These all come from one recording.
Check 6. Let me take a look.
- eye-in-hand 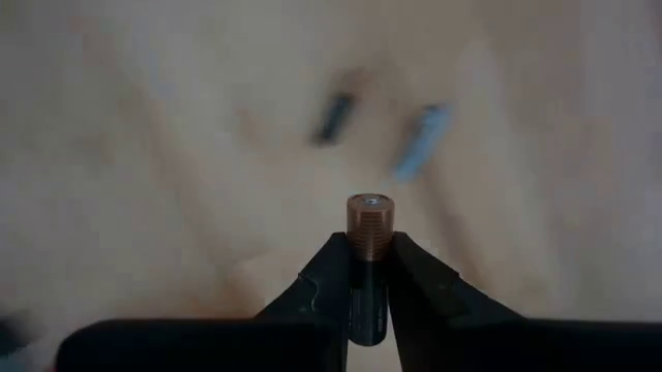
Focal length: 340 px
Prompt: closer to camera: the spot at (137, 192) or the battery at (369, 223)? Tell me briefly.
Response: The battery at (369, 223) is nearer the lens.

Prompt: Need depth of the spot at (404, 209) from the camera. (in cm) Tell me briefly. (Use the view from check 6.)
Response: Somewhere near 19.9 centimeters.

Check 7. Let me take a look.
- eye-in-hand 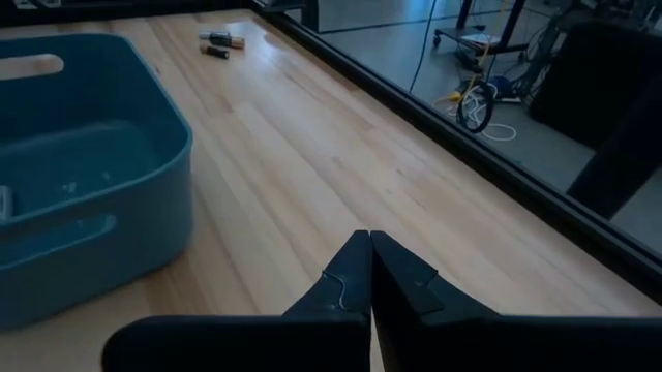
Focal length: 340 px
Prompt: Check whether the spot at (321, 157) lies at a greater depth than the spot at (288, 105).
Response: nope

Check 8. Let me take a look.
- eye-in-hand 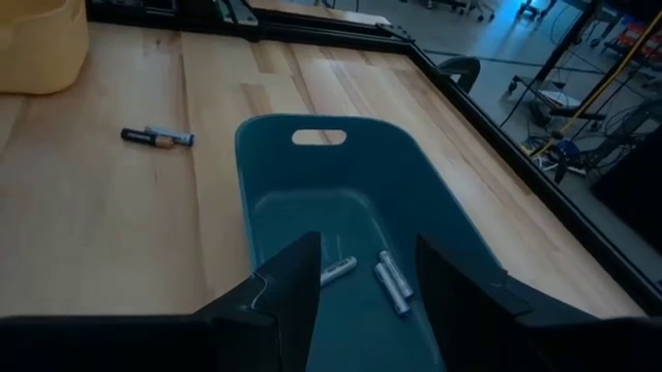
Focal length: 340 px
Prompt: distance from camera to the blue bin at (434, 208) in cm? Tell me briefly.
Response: About 25.1 centimeters from the camera.

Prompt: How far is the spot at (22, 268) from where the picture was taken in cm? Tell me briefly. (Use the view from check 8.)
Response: Roughly 20.8 centimeters.

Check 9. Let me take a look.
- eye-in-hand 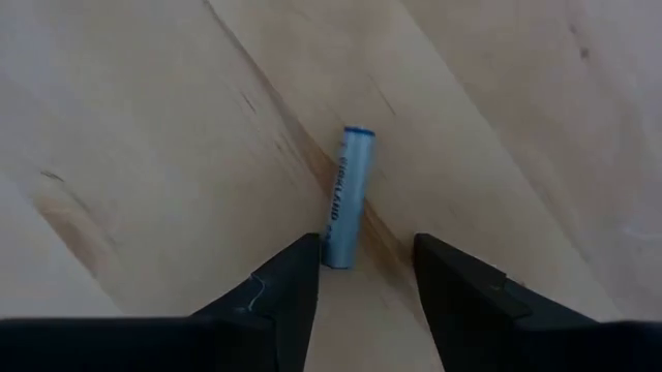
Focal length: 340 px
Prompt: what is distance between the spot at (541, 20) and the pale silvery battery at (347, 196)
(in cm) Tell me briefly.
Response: ~7.7 centimeters

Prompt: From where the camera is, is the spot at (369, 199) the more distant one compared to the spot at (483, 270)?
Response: yep

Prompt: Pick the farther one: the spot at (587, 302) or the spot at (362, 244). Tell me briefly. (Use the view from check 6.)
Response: The spot at (587, 302), by depth.

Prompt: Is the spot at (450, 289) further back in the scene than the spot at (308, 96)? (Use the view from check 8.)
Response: nope

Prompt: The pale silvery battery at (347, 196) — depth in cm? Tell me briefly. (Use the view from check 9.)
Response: It's roughly 10.0 centimeters from the lens.

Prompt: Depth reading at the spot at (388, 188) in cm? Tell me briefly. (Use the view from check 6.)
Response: Estimated at 19.5 centimeters.

